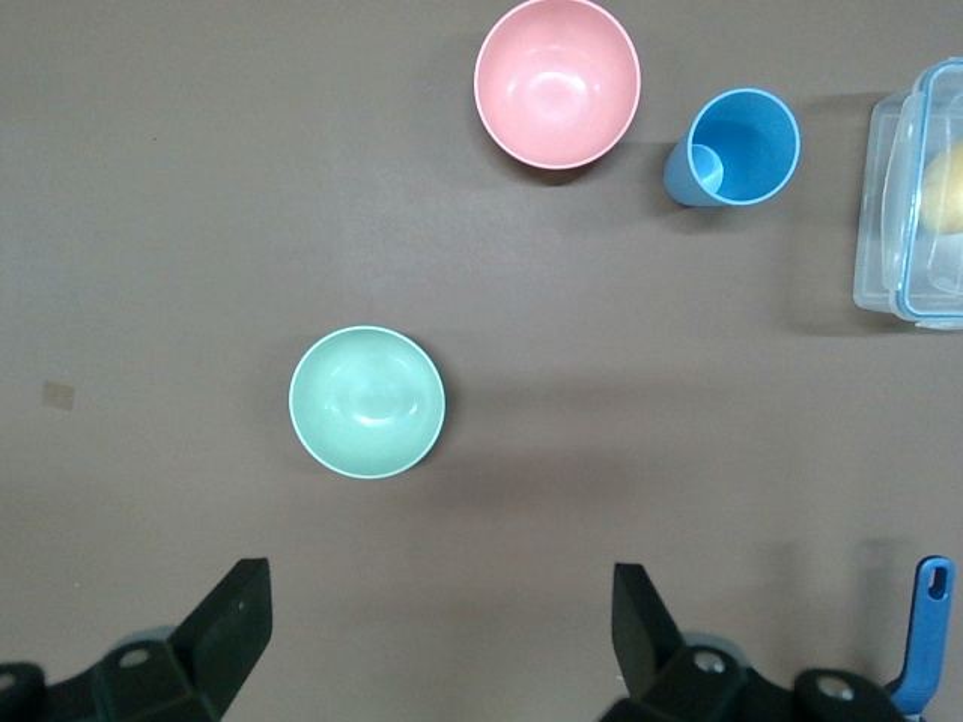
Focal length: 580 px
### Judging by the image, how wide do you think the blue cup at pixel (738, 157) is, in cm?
I'd say 8.8 centimetres.

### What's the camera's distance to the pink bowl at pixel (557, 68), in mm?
Estimated at 502 millimetres.

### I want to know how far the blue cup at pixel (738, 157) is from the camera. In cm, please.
It's 49.8 centimetres away.

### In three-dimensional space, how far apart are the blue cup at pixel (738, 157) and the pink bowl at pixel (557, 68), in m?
About 0.174 metres.

